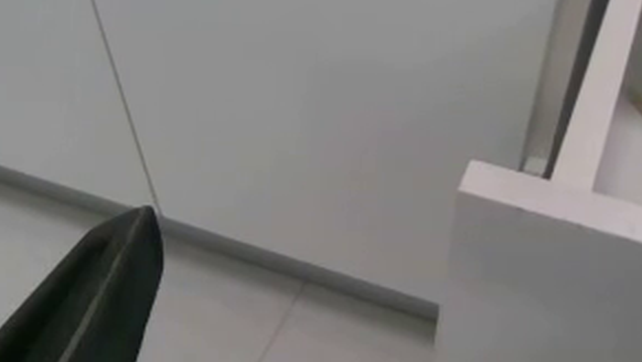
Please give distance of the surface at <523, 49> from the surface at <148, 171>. 41.4 centimetres
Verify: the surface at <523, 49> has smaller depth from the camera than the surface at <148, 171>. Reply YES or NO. YES
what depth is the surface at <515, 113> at 50.2 centimetres
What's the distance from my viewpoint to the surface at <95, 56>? 65.0 centimetres
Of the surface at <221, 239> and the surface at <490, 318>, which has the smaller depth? The surface at <490, 318>
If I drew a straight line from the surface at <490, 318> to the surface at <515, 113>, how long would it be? 23.7 centimetres
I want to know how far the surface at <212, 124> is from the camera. 64.5 centimetres
